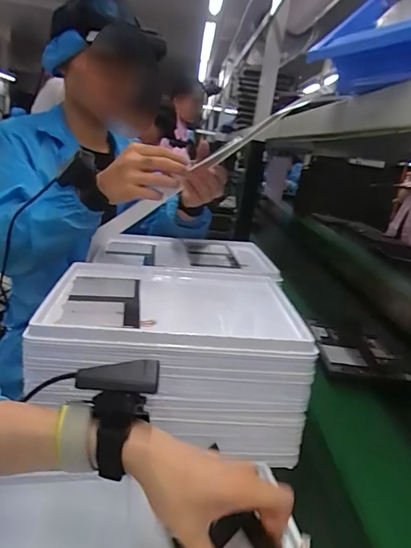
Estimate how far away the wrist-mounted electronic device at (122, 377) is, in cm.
37.7
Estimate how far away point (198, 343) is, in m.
0.540
